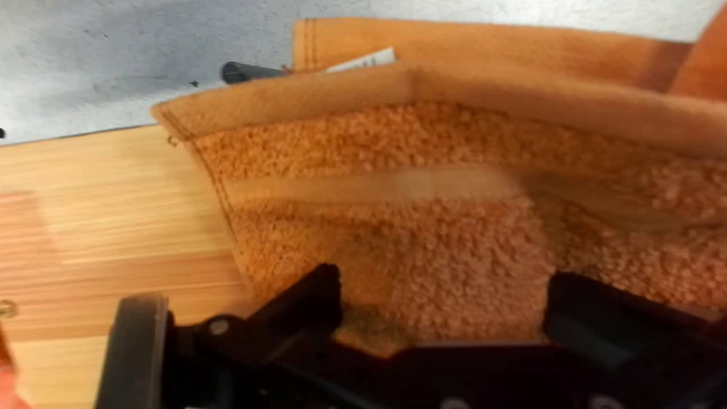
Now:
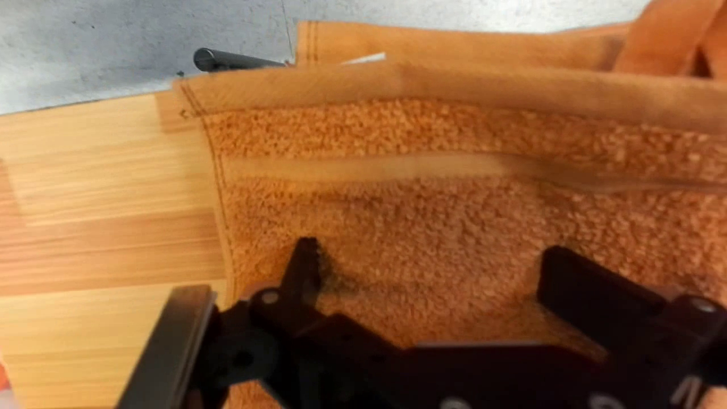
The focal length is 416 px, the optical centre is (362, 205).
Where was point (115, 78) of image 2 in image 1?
[128, 88]
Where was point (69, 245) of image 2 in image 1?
[103, 284]
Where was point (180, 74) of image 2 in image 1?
[193, 84]
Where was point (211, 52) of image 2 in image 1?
[239, 67]
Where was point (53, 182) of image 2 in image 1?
[87, 217]
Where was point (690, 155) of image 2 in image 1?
out of view
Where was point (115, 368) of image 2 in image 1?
out of view
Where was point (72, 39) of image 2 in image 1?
[85, 48]
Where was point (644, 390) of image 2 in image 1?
on the gripper
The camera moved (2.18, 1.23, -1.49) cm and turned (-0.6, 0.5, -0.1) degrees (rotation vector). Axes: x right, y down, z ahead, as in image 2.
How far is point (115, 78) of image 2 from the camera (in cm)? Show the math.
Same point in image 1: (128, 88)
Lens distortion: small
With the camera's turn undone = (128, 88) rotated by (0.6, -0.5, 0.1) degrees = (123, 82)
Shift in x = 123 - 115 = 8 px, too small to triangulate
Estimated depth ~ 77.8 cm
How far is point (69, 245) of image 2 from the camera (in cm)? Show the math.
Same point in image 1: (103, 284)
Lens distortion: small
With the camera's turn undone = (103, 284) rotated by (0.6, -0.5, 0.1) degrees = (98, 279)
Shift in y = 279 - 245 = 34 px
Pixels from centre = 279 - 205 = 74 px
Depth = (focal length * move down - pixels from centre * move ahead) / shift = (416 * 1.23 - 74 * (-1.49)) / 34 = (511.68 - (-110.26)) / 34 = 621.94 / 34 = 18.3 cm
